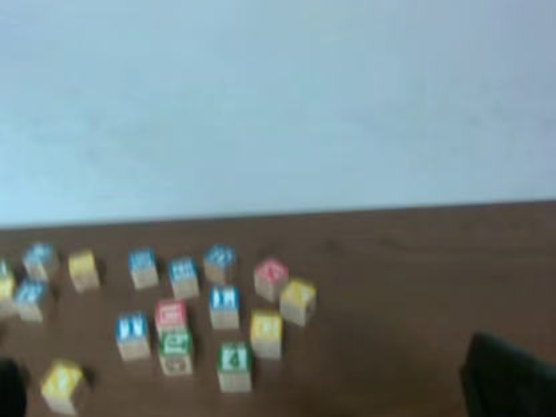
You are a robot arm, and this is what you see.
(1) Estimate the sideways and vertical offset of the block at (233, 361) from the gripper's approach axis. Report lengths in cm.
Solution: right by 0.1 cm, down by 21.7 cm
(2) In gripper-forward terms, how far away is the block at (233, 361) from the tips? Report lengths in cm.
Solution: 24.9 cm
